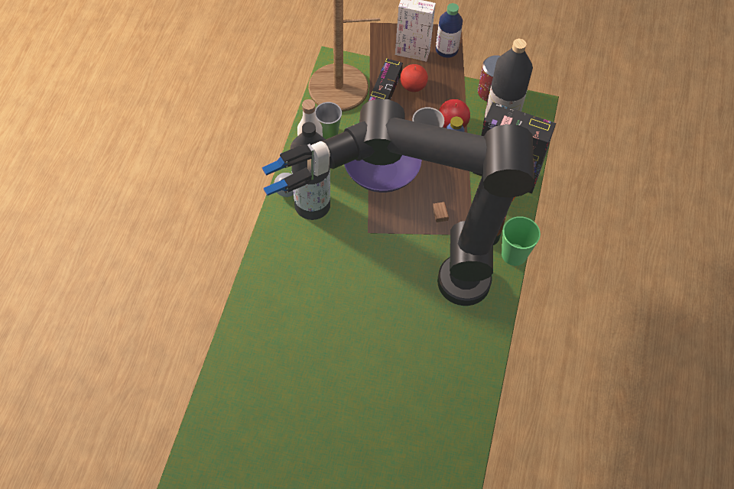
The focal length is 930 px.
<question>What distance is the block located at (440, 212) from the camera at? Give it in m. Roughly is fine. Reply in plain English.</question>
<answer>The scene depth at the block located at (440, 212) is 2.3 meters.</answer>
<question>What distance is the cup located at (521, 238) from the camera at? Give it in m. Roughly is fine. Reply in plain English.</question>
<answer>The scene depth at the cup located at (521, 238) is 2.2 meters.</answer>
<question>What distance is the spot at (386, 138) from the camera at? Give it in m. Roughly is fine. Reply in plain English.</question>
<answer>The scene depth at the spot at (386, 138) is 1.9 meters.</answer>
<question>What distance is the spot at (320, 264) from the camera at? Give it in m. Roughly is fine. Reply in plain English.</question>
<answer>The scene depth at the spot at (320, 264) is 2.2 meters.</answer>
